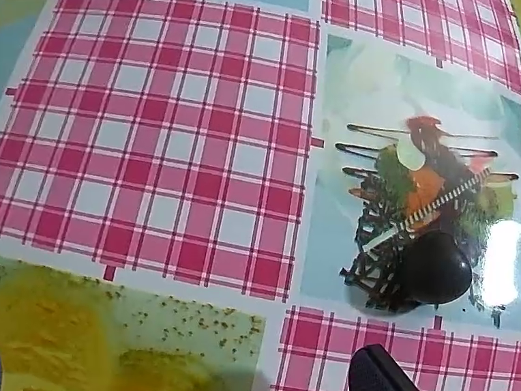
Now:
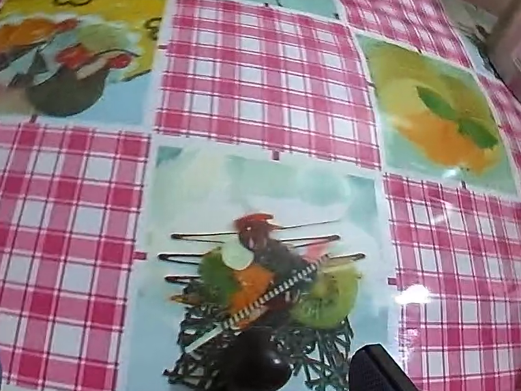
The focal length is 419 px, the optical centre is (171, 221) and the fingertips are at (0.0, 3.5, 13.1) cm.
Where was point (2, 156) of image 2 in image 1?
[154, 27]
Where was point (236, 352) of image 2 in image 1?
[414, 254]
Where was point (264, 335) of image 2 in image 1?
[446, 237]
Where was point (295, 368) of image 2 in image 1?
[470, 278]
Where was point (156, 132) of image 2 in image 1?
[324, 20]
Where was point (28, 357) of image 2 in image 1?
[190, 246]
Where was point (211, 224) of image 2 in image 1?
[384, 119]
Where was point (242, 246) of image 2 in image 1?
[415, 147]
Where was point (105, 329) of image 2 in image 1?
[280, 218]
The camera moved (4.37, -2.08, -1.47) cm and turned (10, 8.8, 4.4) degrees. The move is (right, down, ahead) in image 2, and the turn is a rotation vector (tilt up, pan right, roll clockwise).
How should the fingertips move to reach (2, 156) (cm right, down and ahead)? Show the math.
Match in image 1: (154, 27)
Lens distortion: too large to triangulate
Estimated depth ≈ 19.3 cm
Right of the camera ≈ -8.3 cm
Down from the camera ≈ -3.2 cm
Offset = (right, down, depth) − fingertips = (-8.3, -3.2, 19.3) − (0.0, 3.5, 13.1) = (-8.3, -6.7, 6.2) cm
If I closed now, would that point be between the fingertips? no
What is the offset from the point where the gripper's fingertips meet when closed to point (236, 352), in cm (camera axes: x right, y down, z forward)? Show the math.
Match in image 1: (414, 254)
Lens distortion: too large to triangulate
Estimated depth ≈ 14.7 cm
Right of the camera ≈ 2.4 cm
Down from the camera ≈ 4.8 cm
Offset = (right, down, depth) − fingertips = (2.4, 4.8, 14.7) − (0.0, 3.5, 13.1) = (2.4, 1.3, 1.6) cm
If I closed now, would that point be between the fingertips? maybe
